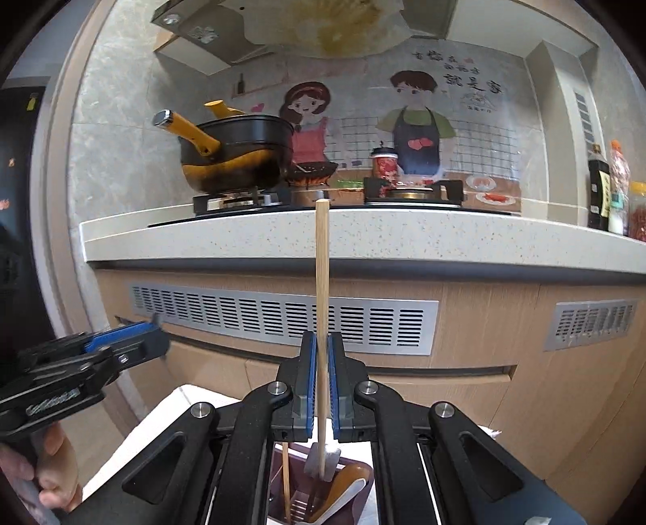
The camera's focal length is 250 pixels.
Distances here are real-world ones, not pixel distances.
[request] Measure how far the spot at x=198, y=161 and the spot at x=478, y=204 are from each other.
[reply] 84.4 centimetres
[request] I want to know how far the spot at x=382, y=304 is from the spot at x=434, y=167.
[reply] 64.7 centimetres
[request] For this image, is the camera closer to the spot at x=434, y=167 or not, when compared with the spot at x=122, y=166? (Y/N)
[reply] N
